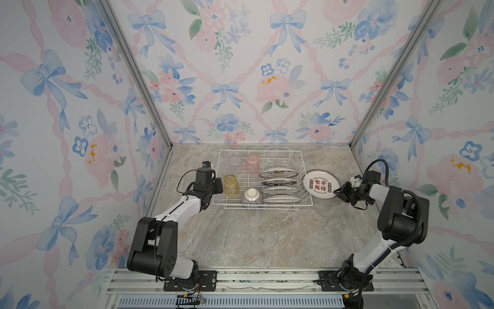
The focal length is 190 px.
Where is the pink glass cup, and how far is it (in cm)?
(254, 166), 101.8 cm
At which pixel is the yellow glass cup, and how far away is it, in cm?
(231, 187), 92.5 cm
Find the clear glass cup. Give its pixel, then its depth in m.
(236, 159), 1.018 m
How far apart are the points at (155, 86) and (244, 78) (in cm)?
44.8
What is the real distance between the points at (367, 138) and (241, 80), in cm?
79.5
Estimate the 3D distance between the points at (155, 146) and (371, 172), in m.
1.121
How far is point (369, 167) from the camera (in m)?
0.899
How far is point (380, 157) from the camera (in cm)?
101.0
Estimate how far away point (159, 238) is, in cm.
48.8
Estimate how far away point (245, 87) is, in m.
0.974
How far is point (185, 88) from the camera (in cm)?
97.6
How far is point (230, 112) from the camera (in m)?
1.086
